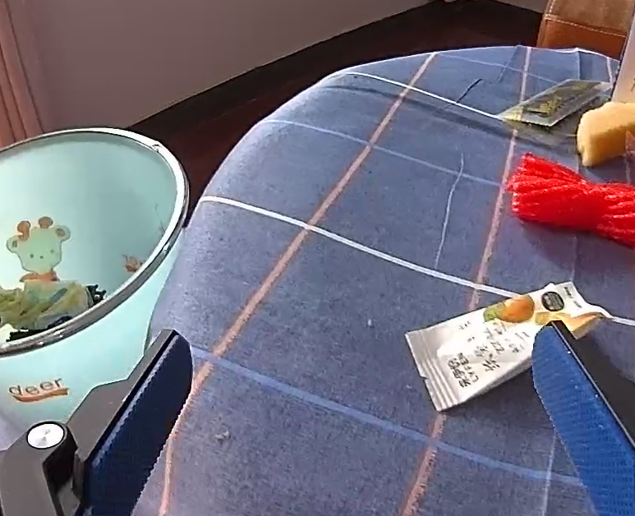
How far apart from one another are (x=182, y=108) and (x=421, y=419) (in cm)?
145.4

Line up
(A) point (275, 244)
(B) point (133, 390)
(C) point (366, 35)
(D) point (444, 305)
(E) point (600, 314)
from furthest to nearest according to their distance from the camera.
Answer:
(C) point (366, 35) → (A) point (275, 244) → (D) point (444, 305) → (E) point (600, 314) → (B) point (133, 390)

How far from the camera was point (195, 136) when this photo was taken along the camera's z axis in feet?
4.96

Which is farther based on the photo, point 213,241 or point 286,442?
point 213,241

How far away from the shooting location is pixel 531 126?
354mm

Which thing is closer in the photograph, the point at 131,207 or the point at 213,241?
the point at 213,241

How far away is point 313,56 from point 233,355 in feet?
5.96

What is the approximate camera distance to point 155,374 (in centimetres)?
9.7

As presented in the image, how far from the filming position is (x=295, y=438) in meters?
0.18

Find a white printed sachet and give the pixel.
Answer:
(490, 349)

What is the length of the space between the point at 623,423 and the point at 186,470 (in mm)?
150

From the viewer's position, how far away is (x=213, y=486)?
6.46 inches

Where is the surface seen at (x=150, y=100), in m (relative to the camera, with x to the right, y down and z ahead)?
(-0.495, -0.447, 1.379)

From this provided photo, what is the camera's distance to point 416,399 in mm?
194

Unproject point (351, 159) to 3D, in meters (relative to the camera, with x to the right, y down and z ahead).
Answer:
(0.021, -0.061, 0.312)

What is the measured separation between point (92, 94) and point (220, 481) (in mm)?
1292

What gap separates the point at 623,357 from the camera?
203 millimetres

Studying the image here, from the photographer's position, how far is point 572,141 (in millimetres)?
341

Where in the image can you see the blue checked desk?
(330, 185)
